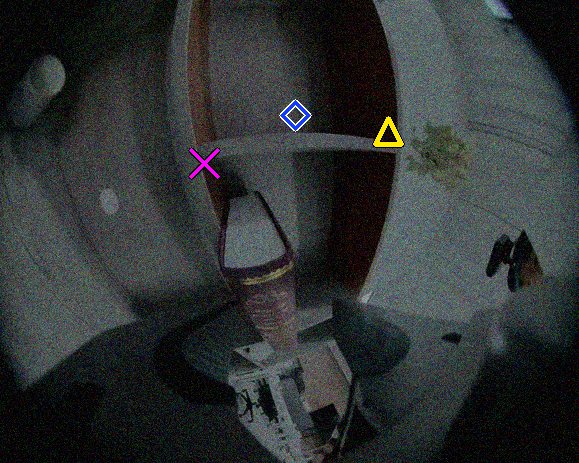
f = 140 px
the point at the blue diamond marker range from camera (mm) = 183
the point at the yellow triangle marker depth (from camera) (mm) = 125
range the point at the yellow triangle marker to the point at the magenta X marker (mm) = 203
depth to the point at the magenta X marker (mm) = 88
